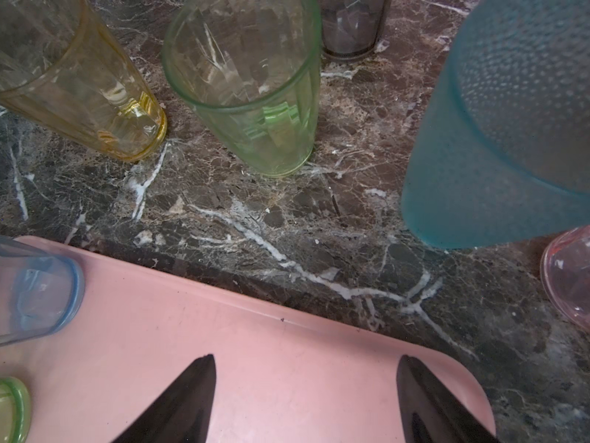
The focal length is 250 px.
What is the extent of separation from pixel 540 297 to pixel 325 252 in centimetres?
14.2

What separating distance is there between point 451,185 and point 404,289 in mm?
95

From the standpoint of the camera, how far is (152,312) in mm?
191

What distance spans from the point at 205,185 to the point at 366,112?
149mm

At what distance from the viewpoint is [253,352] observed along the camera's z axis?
17.1 centimetres

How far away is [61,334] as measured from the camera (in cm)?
19.9

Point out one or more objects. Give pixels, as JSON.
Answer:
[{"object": "frosted blue-grey tumbler", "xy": [527, 134]}]

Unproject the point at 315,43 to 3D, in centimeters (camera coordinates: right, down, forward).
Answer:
(1.0, -8.0, 12.2)

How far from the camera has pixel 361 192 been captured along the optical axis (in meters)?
0.192

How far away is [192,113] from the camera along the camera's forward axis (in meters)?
0.240

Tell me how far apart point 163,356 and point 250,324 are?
6.7 cm

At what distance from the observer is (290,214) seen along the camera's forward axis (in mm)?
197

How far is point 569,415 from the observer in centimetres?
13.5

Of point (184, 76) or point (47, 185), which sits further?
point (47, 185)

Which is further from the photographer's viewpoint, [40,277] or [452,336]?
[40,277]

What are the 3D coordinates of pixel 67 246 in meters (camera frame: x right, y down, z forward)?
(-0.185, 0.019, 0.209)

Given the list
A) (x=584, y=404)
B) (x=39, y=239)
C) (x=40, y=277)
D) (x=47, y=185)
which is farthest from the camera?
(x=47, y=185)

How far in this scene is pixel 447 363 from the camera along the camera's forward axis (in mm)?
141
